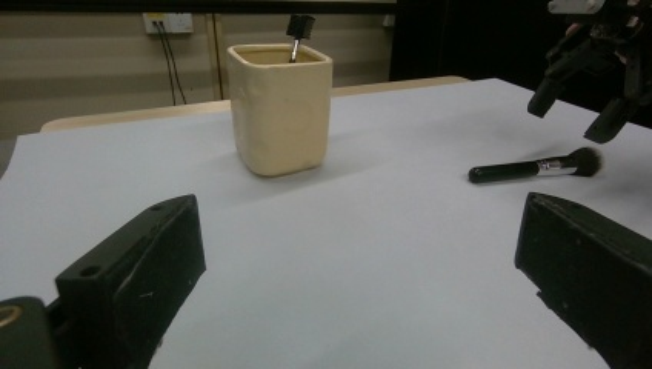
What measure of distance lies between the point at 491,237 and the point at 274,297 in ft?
0.602

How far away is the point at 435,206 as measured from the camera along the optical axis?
12.06 inches

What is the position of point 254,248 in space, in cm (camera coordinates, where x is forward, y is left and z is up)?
(24.8, 5.4, -4.8)

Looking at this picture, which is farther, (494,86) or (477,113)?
(494,86)

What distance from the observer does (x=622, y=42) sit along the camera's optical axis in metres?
0.297

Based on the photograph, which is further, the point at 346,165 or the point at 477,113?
the point at 477,113

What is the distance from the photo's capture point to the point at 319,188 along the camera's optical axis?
320 millimetres

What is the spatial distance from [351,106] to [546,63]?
93.6 centimetres

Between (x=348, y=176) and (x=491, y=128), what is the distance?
10.19 inches

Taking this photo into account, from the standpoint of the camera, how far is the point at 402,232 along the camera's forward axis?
27.3 cm

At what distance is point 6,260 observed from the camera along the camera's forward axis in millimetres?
225

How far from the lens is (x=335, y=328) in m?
0.197

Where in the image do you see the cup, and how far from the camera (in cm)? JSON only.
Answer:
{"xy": [282, 108], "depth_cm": 28.8}

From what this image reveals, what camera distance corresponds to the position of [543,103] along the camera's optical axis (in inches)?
14.77

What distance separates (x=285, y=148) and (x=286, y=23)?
4.571 feet

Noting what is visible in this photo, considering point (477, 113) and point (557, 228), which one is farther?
point (477, 113)

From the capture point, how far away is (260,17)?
143.7 cm

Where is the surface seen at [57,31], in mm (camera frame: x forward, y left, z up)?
(1097, 893, 506)
